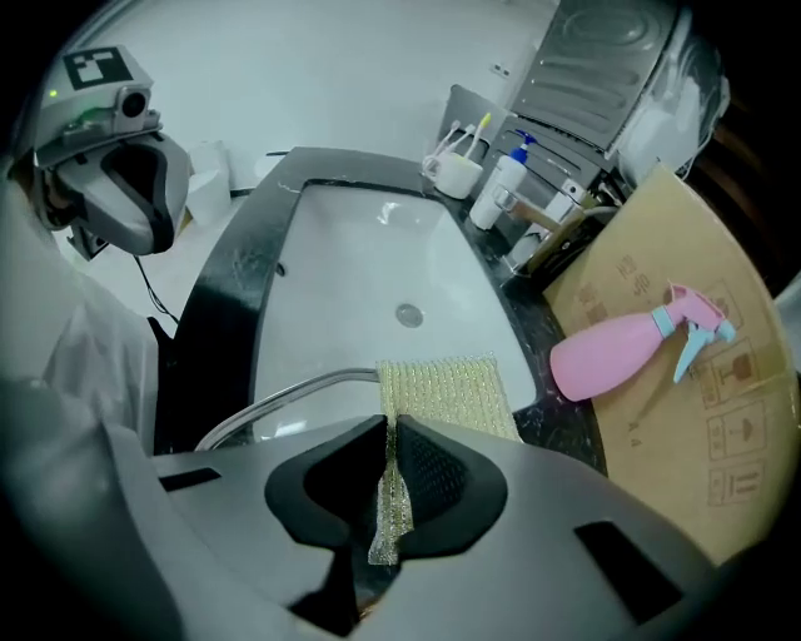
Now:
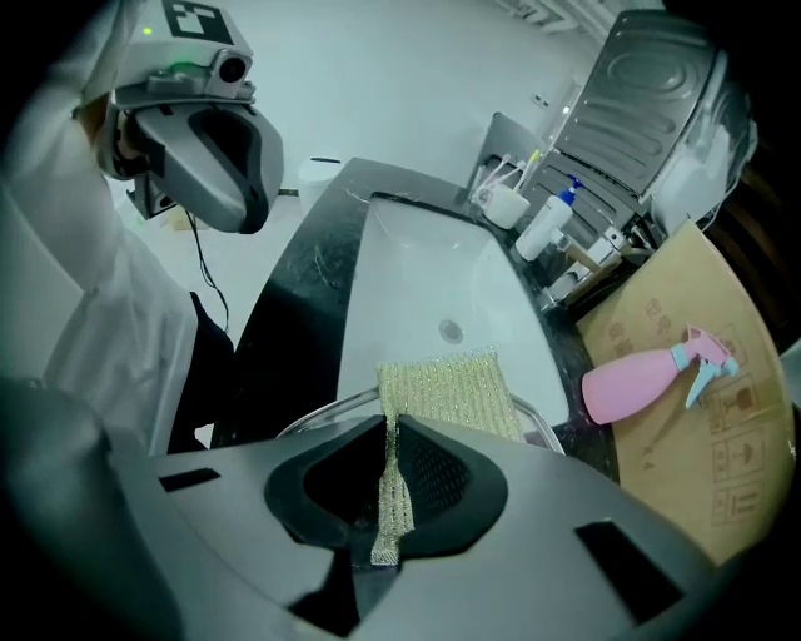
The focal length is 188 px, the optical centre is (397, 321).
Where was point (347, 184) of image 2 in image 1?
[280, 177]
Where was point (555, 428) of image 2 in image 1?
[518, 412]
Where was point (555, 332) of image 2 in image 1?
[514, 304]
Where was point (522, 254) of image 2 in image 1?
[476, 223]
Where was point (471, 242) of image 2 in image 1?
[423, 218]
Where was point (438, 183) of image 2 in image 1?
[384, 160]
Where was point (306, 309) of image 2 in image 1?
[220, 318]
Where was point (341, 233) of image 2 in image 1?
[263, 231]
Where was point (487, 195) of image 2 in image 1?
[437, 166]
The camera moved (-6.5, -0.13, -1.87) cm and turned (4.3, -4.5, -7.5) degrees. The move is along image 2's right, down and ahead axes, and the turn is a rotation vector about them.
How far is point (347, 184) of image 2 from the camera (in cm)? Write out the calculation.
Same point in image 1: (280, 177)
Lens distortion: too large to triangulate
Estimated depth ≈ 34.7 cm
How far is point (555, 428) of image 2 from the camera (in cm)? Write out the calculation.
Same point in image 1: (518, 412)
Lens distortion: too large to triangulate
Estimated depth ≈ 17.4 cm
